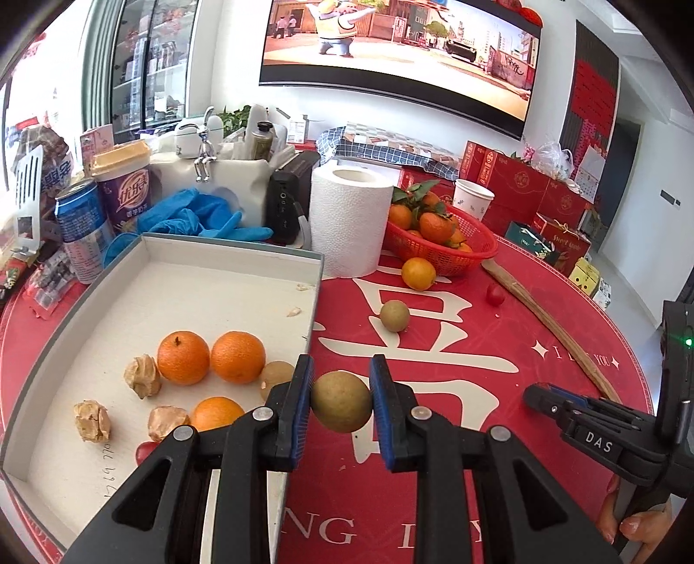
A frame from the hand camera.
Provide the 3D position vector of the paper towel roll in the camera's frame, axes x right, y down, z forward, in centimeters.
(0.9, -8.4, 21.8)
